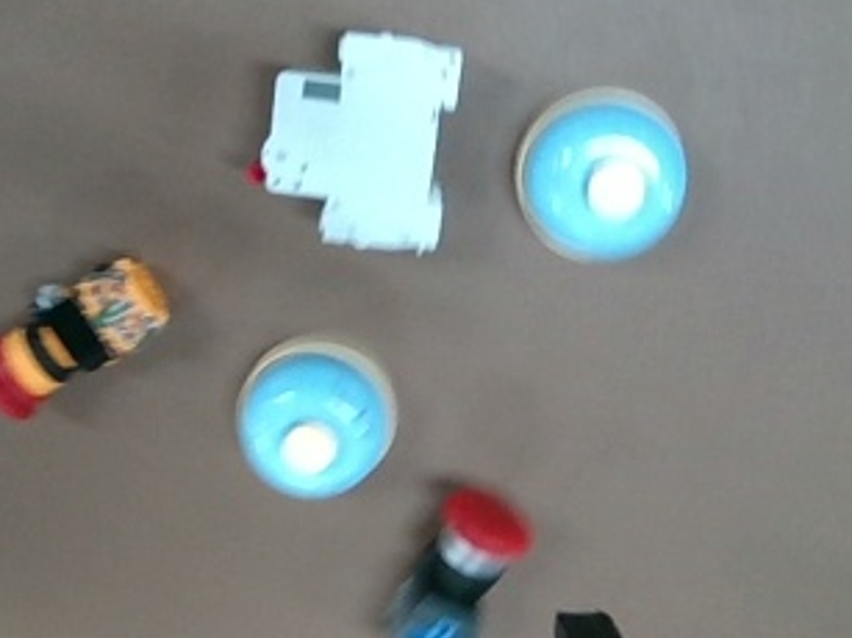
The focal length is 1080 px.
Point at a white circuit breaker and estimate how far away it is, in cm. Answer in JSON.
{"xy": [353, 128], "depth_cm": 39.2}
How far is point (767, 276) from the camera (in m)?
0.424
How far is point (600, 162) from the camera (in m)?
0.383
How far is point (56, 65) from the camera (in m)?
0.432
